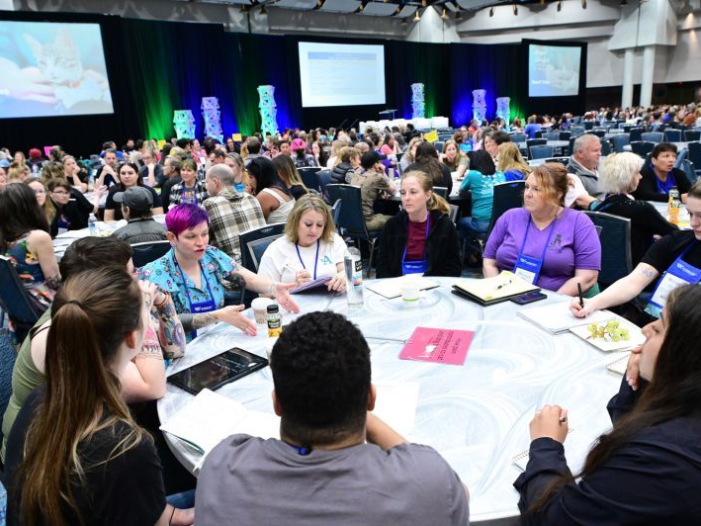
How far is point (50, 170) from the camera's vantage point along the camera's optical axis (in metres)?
5.68

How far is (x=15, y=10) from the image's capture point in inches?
480

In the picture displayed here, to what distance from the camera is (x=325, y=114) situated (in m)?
18.1

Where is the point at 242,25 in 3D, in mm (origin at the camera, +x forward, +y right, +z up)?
(17144, -3566, 7873)

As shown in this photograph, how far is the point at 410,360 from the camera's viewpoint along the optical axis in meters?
1.85

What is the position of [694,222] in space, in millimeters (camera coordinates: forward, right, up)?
(2245, 1493, 174)

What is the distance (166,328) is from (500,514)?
1.34 m

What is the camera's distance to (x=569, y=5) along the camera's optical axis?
2260cm

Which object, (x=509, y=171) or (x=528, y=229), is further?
(x=509, y=171)

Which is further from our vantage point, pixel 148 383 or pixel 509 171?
pixel 509 171

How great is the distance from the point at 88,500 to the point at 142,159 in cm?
873

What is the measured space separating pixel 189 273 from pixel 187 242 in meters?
0.18

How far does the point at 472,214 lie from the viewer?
17.5 ft

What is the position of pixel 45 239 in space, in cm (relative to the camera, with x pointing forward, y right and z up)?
(331, -195, 15)

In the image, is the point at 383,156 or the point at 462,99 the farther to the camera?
the point at 462,99

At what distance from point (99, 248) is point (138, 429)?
1.21 meters

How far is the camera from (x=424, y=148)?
6.01 metres

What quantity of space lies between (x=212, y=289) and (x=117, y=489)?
1.65 m

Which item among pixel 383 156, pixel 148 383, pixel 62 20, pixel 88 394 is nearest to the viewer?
pixel 88 394

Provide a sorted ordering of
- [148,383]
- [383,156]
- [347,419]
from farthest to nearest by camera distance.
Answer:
[383,156] > [148,383] > [347,419]

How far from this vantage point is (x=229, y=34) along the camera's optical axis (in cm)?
1529

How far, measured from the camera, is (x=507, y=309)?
223cm

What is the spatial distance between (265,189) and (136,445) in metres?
3.75
